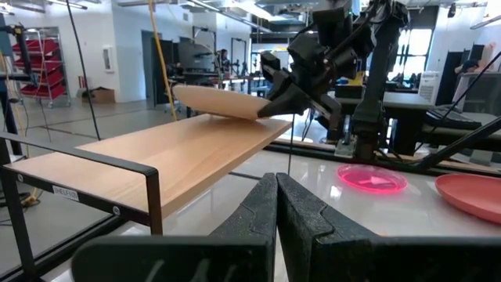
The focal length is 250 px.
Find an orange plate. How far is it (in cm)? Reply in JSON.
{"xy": [230, 104], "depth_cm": 41.0}
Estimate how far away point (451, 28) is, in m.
4.479
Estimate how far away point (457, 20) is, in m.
4.429
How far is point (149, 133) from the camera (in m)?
0.392
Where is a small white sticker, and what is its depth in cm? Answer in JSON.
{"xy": [61, 191], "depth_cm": 22.0}
